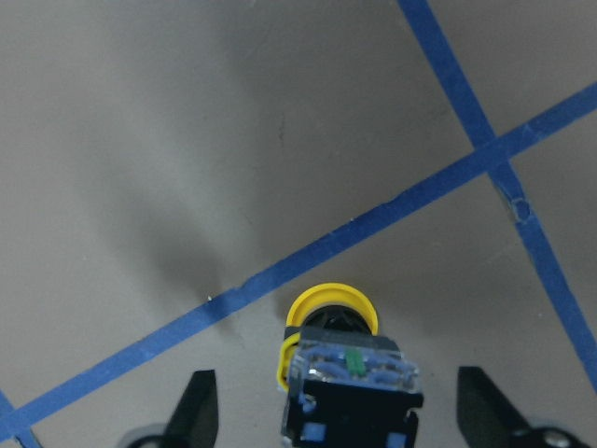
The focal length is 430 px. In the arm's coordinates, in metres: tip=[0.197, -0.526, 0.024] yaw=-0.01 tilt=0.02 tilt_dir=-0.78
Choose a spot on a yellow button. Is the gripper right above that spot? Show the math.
Yellow button: at (330, 308)
Spot straight below the gripper: (328, 346)
Offset right in the picture ~ 0.000 m
Offset up in the picture ~ 0.024 m
Picture right, in the arm's axes = (cos(yaw), sin(yaw)) = (cos(-0.01), sin(-0.01)) = (1.000, -0.010)
Picture up, in the arm's axes = (-sin(yaw), cos(yaw)) = (0.010, 1.000)
Move = offset right * picture right + offset up * picture up = 0.000 * (1.000, -0.010) + 0.024 * (0.010, 1.000) = (0.000, 0.024) m
New position = tip + move = (0.197, -0.526) + (0.000, 0.024) = (0.197, -0.502) m
Distance to move = sqrt(0.000**2 + 0.024**2) = 0.024 m
Lined up (within 0.02 m)? 0.024 >= 0.02, so no
